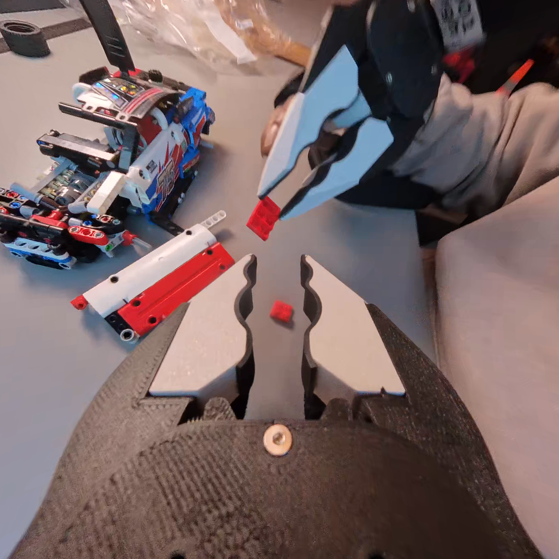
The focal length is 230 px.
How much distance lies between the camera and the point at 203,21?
0.405 meters

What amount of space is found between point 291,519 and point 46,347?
0.185 m

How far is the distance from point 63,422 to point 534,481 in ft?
0.897

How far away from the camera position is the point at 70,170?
188 millimetres

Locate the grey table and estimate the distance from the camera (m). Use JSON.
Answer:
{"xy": [348, 242], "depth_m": 0.267}

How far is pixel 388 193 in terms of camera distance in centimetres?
30.8

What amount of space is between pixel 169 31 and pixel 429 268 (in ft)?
1.759

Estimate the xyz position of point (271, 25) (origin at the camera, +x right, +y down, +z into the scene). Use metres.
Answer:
(-0.015, -0.507, 0.468)

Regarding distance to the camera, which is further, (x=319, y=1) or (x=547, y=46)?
(x=547, y=46)

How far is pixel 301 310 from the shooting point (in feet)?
0.679

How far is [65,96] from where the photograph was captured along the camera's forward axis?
28.4 cm

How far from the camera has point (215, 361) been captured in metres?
0.071

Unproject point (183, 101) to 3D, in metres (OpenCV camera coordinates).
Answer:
(-0.091, -0.169, 0.223)

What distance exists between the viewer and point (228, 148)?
306mm

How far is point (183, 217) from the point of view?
23.0 centimetres

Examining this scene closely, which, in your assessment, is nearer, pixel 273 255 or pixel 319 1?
pixel 273 255

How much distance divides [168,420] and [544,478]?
0.212 m

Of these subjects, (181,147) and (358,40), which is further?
(181,147)

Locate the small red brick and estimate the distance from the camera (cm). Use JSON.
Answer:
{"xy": [281, 310], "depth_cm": 19.5}
